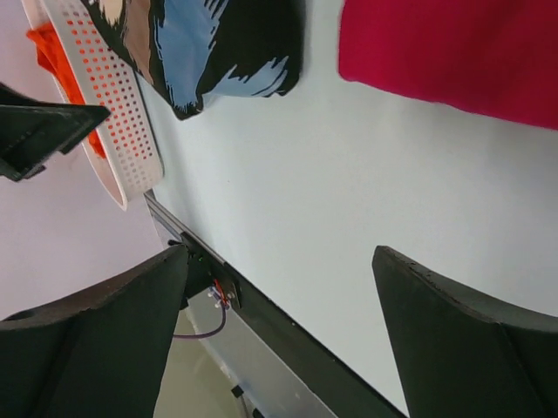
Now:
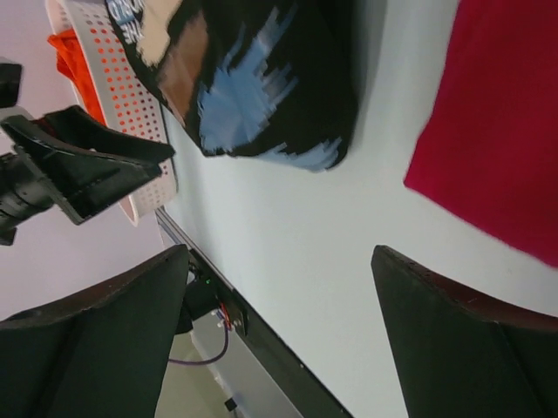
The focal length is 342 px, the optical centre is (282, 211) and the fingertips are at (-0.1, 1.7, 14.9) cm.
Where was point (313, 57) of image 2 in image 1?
out of view
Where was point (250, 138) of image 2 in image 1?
[204, 67]
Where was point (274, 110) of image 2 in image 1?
[217, 25]
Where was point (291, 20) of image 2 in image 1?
out of view
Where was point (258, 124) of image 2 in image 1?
[208, 47]
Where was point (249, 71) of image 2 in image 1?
out of view
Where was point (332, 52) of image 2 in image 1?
out of view
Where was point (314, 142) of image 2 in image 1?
[263, 60]
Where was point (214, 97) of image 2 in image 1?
[168, 33]
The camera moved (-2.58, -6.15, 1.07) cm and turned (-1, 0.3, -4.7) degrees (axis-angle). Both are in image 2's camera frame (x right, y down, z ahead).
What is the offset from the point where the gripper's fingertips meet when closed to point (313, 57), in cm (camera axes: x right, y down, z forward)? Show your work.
In image 1: out of view, so can't triangulate
Depth ≈ 17.4 cm
Right of the camera = (x − centre x) × depth / focal length = (313 − 282) × 17.4 / 342 = 1.6 cm
Down from the camera = (y − centre y) × depth / focal length = (57 − 211) × 17.4 / 342 = -7.8 cm
From the fingertips = (right, down, depth) − fingertips = (1.6, -7.8, 17.4) − (-0.1, 1.7, 14.9) = (1.7, -9.5, 2.5) cm
Between the fingers? no
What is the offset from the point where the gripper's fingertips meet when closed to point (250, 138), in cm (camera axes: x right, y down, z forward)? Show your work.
In image 1: (204, 67)
Lens distortion: small
Corrected for the turn = (204, 67) rotated by (1, -0.3, 4.7) degrees = (214, 54)
Parallax in y = 54 − 138 = -84 px
Pixels from centre = 54 − 211 = -157 px
Depth = (focal length × move down − pixels from centre × move ahead) / parallax = (342 × (-6.15) − (-157) × 1.07) / (-84) = (-2103.3 − (-167.99)) / (-84) = -1935.31 / (-84) = 23.0 cm
Right of the camera = (x − centre x) × depth / focal length = (250 − 282) × 23.0 / 342 = -2.2 cm
Down from the camera = (y − centre y) × depth / focal length = (138 − 211) × 23.0 / 342 = -4.9 cm
From the fingertips = (right, down, depth) − fingertips = (-2.2, -4.9, 23.0) − (-0.1, 1.7, 14.9) = (-2.1, -6.6, 8.1) cm
Between the fingers? no
